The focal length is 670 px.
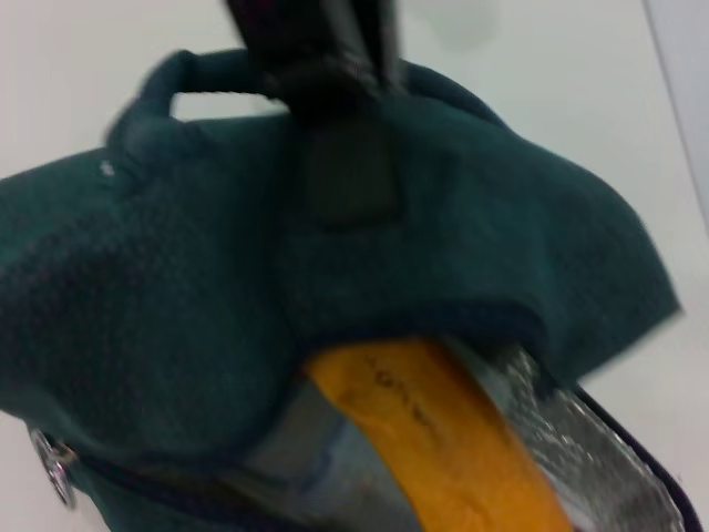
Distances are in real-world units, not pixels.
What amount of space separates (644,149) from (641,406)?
17.8 centimetres

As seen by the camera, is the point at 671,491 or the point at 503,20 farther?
the point at 503,20

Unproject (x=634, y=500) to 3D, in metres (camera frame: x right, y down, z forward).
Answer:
(0.114, 0.096, 0.283)

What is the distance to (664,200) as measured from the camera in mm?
463

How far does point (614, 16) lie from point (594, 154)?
113mm

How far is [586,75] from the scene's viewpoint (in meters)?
0.48

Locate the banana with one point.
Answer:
[433,431]

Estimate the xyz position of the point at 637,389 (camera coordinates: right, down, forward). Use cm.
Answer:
(17.1, 7.4, 41.9)

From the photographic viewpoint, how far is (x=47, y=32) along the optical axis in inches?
15.95

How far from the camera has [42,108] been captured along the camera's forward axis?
15.31 inches

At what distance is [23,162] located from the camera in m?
0.38

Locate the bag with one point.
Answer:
[167,298]

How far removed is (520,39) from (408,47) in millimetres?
82

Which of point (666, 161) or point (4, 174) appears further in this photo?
point (666, 161)

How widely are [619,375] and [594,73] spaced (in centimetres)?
21.3

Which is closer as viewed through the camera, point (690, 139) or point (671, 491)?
point (671, 491)

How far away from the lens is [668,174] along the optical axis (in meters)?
0.47

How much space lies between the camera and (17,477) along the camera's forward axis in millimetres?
319

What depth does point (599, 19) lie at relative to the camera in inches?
19.32
